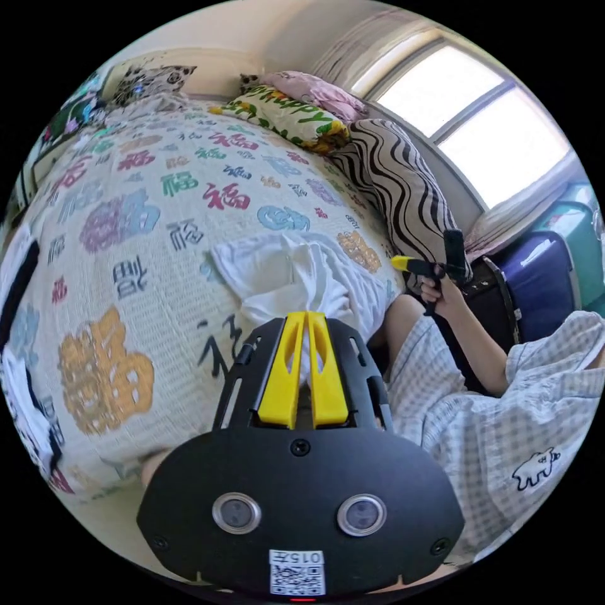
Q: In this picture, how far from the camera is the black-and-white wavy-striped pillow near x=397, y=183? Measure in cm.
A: 84.0 cm
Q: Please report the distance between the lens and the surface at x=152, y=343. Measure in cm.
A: 27.6 cm
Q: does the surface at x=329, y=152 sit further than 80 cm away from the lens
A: Yes
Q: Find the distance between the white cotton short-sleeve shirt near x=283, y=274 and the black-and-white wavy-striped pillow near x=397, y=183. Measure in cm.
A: 99.2 cm
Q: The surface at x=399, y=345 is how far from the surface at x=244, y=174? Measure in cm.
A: 94.5 cm
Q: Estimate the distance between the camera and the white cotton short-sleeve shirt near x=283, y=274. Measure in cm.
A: 50.1 cm
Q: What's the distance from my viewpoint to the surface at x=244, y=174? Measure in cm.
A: 59.4 cm
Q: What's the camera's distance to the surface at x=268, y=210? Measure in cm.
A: 57.4 cm
